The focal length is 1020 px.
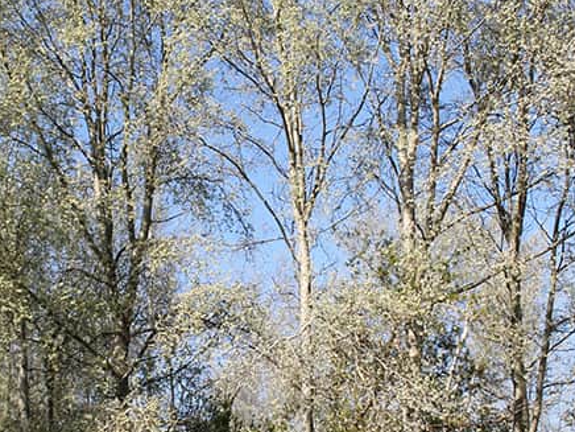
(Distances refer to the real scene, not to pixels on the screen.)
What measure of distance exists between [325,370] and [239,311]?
1.91 meters

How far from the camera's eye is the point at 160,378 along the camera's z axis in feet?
66.5

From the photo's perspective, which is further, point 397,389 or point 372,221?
point 372,221

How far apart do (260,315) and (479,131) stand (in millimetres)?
5132

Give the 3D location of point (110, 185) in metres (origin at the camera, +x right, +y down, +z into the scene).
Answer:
(-3.70, -0.63, 21.06)

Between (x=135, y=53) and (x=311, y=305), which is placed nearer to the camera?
(x=311, y=305)

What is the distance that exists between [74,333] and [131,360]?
4.20ft

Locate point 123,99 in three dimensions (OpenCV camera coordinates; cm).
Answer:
(-343, -241, 2115)

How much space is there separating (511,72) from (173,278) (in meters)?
8.05

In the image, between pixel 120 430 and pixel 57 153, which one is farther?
pixel 57 153

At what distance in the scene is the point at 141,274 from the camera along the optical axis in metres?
20.8

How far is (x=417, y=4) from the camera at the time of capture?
1954 cm

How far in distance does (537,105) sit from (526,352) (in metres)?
4.61

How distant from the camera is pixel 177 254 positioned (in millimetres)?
19316

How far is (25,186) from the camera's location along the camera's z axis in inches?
824

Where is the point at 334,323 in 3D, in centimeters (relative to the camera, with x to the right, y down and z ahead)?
(79, 184, 1756)

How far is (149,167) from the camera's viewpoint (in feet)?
68.9

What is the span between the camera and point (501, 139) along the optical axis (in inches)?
731

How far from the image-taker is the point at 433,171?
19.5 m

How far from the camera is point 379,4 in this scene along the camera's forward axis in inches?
783

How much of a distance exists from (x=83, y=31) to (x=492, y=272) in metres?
9.37
